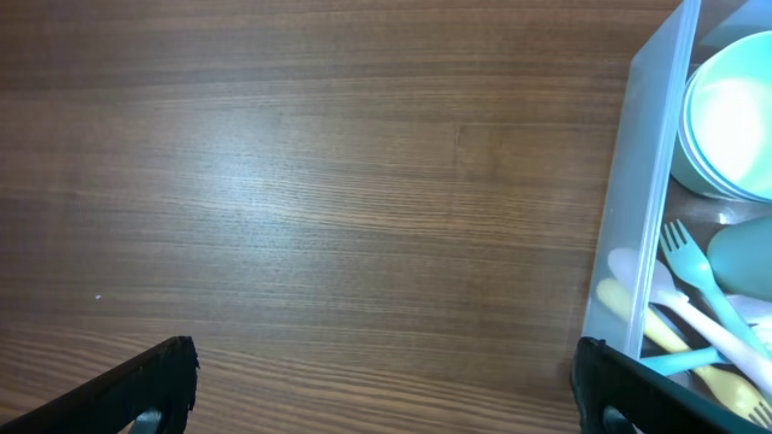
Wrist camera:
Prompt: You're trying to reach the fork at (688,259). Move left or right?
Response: right

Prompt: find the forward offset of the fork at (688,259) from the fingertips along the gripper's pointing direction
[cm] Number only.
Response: 19.6

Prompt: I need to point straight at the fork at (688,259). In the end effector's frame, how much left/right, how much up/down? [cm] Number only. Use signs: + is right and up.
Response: 24.3, -9.6

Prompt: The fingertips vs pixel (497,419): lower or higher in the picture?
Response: higher

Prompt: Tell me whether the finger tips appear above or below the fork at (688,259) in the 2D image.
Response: below

